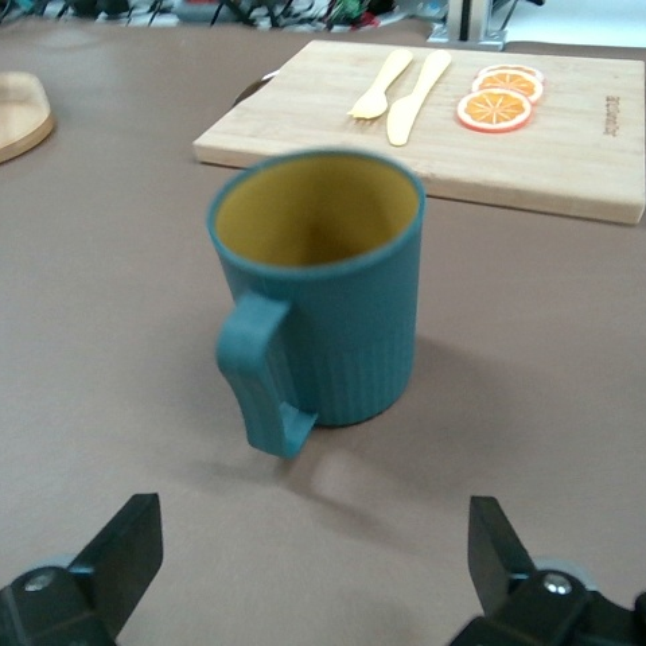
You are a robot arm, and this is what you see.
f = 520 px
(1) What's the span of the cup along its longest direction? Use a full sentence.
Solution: Taking its longest dimension, the cup measures about 4.7 inches.
